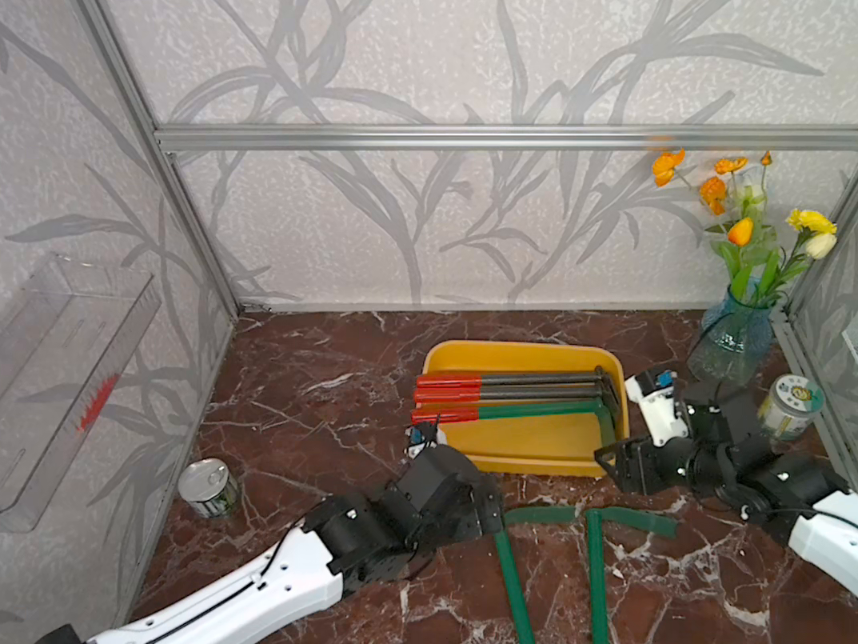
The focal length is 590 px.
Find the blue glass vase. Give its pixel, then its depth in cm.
(732, 342), 101.9 cm
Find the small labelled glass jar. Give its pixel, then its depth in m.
(788, 408), 0.976 m
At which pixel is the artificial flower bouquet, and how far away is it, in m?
(759, 263), 0.966 m
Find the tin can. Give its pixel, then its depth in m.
(206, 484), 0.919 m
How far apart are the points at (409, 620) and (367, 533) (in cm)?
37.7
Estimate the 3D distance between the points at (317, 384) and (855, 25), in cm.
104.1
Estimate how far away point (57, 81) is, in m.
0.777
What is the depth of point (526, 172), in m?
1.044
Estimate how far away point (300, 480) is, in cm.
98.6
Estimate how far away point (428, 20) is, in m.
0.851
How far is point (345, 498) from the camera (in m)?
0.553
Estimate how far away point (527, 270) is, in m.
1.213
